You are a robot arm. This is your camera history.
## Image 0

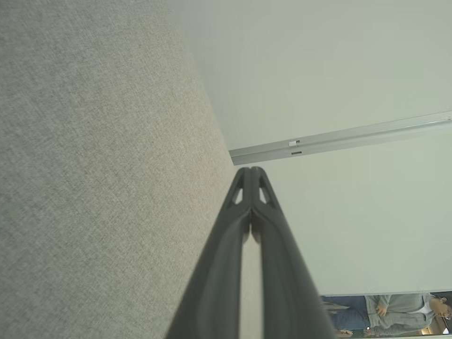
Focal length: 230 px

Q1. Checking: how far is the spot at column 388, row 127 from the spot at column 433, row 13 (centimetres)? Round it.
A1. 30

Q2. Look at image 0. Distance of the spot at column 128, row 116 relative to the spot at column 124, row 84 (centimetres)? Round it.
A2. 3

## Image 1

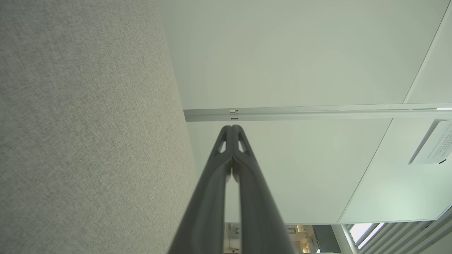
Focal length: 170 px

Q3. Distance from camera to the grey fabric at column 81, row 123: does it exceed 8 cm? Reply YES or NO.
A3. YES

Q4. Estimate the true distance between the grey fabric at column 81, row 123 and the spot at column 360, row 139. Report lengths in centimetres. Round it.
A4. 103

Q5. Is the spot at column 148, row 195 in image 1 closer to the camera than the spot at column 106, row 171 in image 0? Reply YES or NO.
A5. NO

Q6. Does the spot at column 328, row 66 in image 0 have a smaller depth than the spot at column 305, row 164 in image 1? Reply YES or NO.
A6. YES

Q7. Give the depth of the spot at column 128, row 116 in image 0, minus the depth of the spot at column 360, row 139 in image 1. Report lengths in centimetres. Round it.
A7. -61

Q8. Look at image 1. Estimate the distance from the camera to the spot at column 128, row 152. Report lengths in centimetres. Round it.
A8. 22

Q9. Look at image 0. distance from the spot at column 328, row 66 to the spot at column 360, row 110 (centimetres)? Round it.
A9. 17

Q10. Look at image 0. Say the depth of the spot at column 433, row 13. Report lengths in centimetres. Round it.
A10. 46

